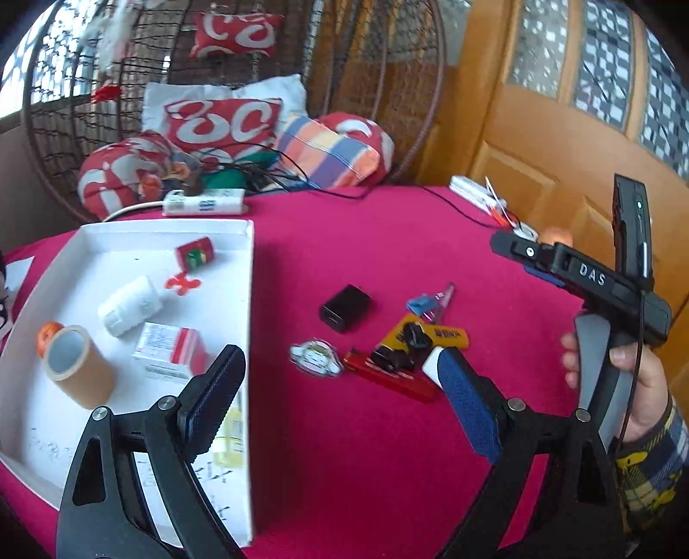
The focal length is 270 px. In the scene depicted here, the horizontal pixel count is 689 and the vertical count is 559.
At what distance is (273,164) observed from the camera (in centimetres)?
64.8

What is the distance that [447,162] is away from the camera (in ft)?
2.253

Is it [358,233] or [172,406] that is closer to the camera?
[172,406]

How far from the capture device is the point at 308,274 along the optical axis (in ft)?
0.981

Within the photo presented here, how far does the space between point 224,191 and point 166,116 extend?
20.43 inches

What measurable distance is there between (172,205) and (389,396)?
37.5 centimetres

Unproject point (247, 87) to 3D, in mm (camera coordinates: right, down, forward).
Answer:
(-341, -714, 737)

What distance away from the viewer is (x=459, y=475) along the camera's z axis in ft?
0.491

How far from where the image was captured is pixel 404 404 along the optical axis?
0.645 ft

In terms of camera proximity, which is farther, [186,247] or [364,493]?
[186,247]

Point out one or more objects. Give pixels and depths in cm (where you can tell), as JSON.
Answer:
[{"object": "brown tape roll", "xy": [76, 366]}, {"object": "white pill bottle", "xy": [129, 305], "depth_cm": 17.3}, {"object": "shallow white cardboard tray", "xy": [245, 275]}, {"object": "red-and-white carton", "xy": [170, 351], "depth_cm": 15.5}]

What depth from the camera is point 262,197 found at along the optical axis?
428mm

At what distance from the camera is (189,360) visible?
155 millimetres

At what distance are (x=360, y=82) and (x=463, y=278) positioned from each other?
755mm

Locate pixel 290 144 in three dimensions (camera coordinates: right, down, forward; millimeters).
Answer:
(-136, -369, 637)

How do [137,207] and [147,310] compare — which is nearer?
[147,310]

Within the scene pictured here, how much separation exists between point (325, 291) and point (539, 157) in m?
0.626

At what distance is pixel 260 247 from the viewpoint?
32.2 centimetres
